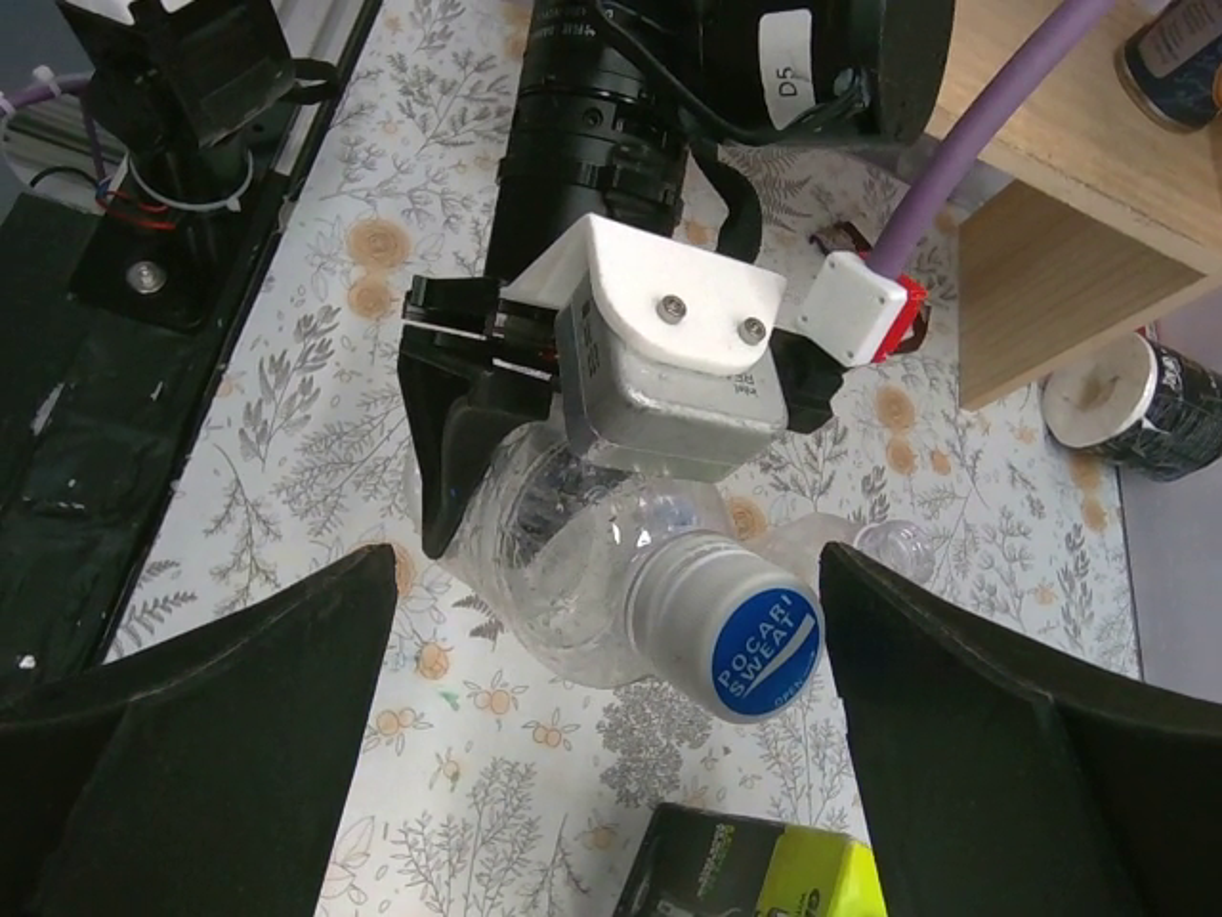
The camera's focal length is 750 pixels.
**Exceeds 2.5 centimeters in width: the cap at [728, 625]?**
Yep

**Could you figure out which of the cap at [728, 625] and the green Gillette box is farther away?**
The green Gillette box

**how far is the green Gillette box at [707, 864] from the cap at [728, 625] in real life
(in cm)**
27.1 centimeters

